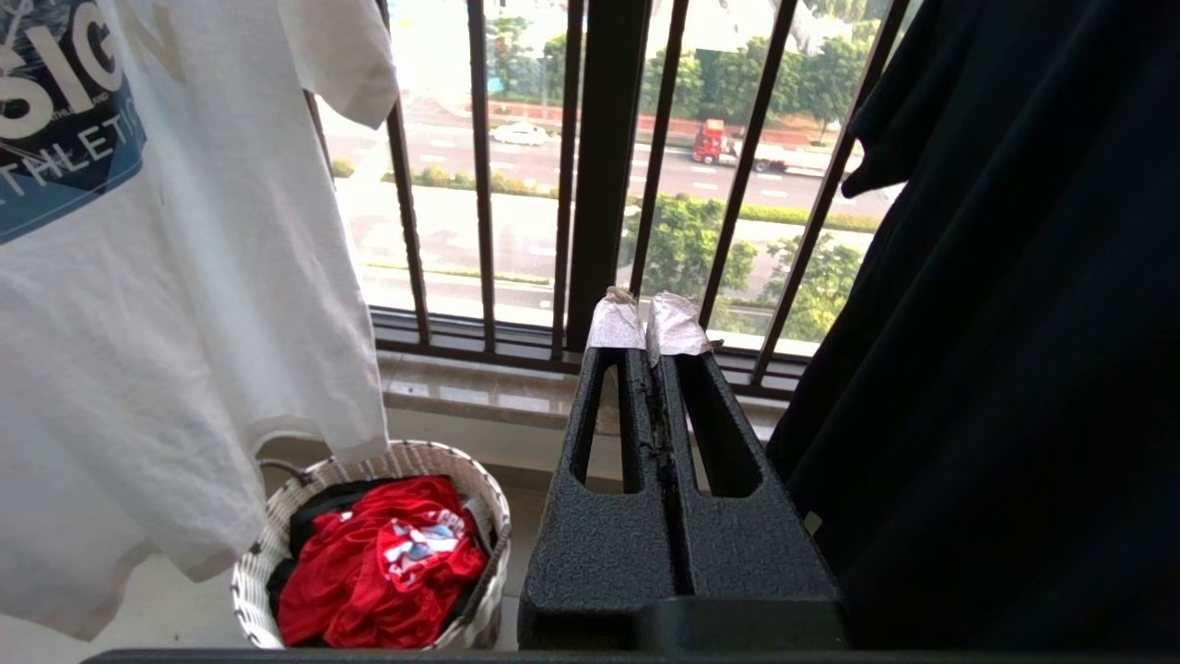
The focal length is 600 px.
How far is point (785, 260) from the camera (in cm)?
95.8
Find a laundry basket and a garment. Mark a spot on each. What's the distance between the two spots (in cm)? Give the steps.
Laundry basket: at (416, 457), depth ≈ 95.5 cm
Garment: at (391, 559), depth ≈ 78.4 cm
Gap across the image ≈ 10.0 cm
Depth gap = 95.5 − 78.4 = 17.1 cm
Straight-line distance = √(gap across the image² + depth gap²) = √(10.0² + 17.1²) = 19.8 cm
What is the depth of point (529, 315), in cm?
121.0
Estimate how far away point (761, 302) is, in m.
1.032
